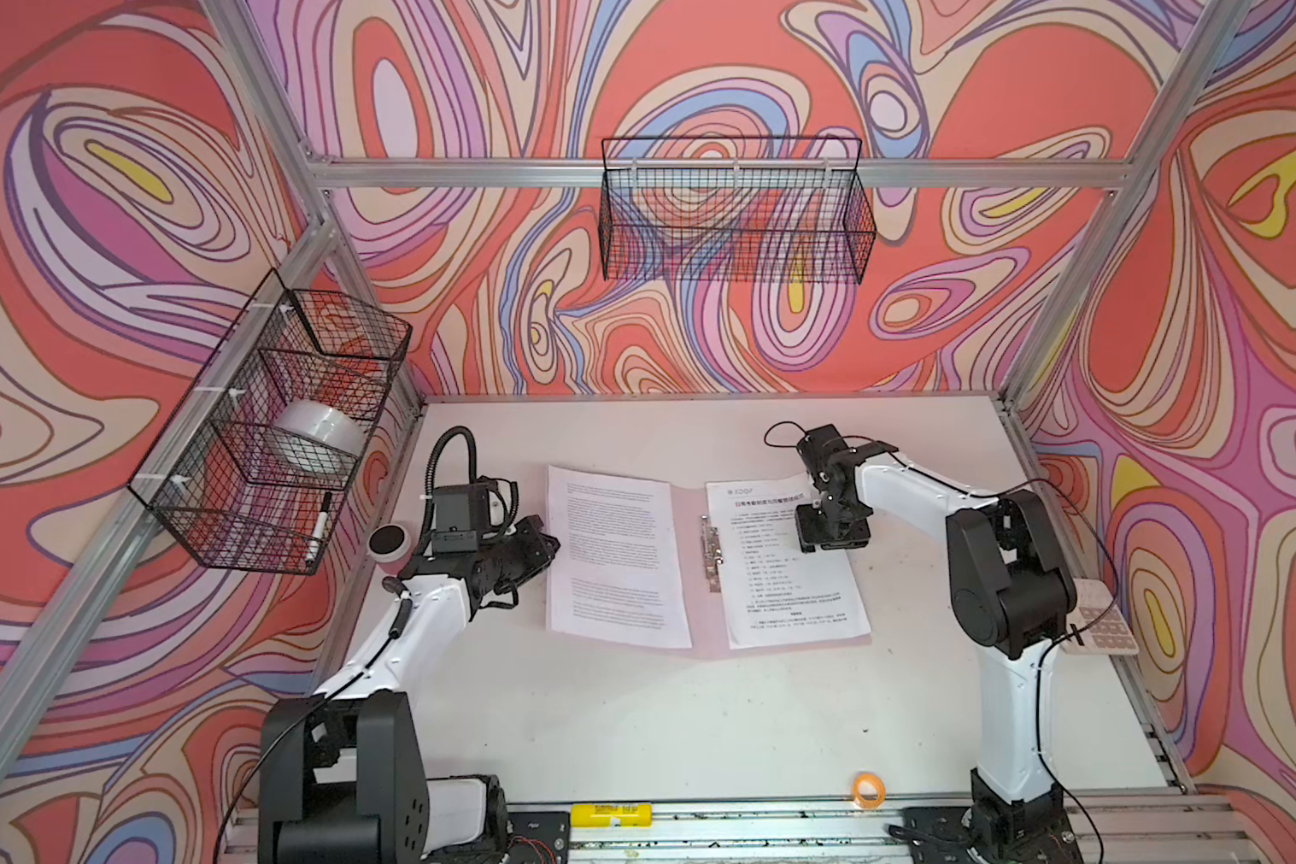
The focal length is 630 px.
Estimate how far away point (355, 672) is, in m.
0.472
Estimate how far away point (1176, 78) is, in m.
0.835
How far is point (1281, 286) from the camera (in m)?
0.705
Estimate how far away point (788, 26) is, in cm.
81.7
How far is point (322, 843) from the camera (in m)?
0.412
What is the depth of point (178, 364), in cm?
68.9
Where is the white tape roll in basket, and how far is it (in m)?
(322, 437), 0.735 m
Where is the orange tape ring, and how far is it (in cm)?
(864, 779), 79.0 cm
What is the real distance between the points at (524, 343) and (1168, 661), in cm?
113.8
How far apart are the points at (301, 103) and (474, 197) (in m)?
0.243
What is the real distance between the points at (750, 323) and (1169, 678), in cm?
83.6
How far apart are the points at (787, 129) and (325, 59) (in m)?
0.629
